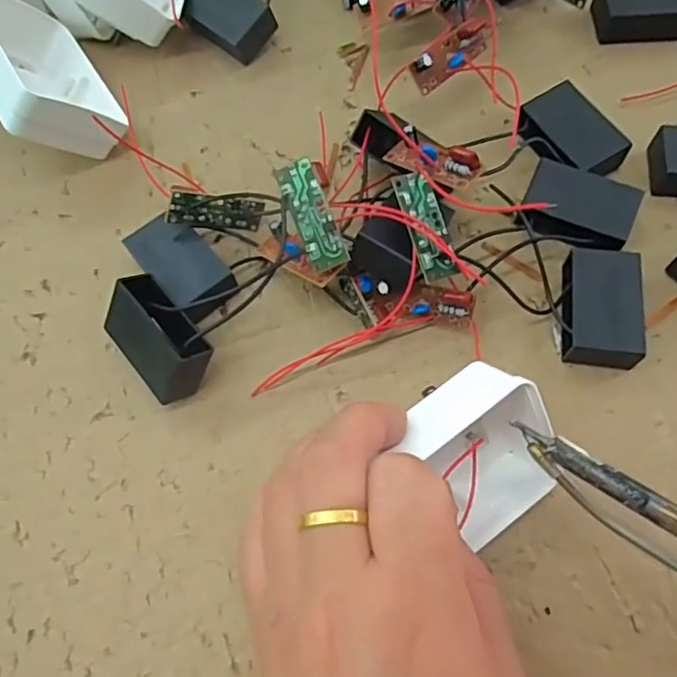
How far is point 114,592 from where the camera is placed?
8.70 inches

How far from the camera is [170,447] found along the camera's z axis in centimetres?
24.3

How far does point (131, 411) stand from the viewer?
0.822 feet

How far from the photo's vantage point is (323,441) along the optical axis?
159mm

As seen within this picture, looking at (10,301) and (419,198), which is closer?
(419,198)

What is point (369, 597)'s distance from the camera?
13.6cm

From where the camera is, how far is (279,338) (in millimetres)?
263

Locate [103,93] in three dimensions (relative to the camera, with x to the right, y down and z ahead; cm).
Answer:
(-12.2, -12.7, 30.5)

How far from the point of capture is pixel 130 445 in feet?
0.803

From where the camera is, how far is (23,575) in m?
0.226

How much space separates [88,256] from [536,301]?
0.210 metres

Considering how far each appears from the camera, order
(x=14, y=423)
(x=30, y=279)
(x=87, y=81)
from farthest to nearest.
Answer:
(x=87, y=81) > (x=30, y=279) > (x=14, y=423)

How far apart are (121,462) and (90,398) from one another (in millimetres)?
33

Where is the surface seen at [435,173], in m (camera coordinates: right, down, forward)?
(0.040, -0.067, 0.241)

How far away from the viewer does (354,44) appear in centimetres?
32.8

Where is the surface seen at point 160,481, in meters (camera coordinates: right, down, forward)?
(-0.072, 0.058, 0.238)

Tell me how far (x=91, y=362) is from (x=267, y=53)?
0.198 metres

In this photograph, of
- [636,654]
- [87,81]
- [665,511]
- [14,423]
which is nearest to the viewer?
[665,511]

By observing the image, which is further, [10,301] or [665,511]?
[10,301]

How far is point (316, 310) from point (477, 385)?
9.4cm

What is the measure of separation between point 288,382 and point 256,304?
0.042 metres

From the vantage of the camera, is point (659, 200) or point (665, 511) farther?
point (659, 200)
